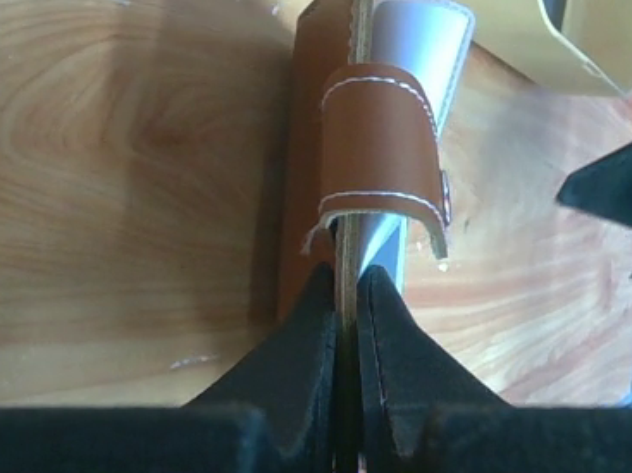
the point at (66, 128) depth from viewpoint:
15 cm
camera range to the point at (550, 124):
40 cm
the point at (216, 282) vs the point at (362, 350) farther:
the point at (216, 282)
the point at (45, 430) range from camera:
4 cm
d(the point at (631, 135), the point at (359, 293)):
52 cm
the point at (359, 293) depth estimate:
13 cm
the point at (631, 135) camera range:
57 cm
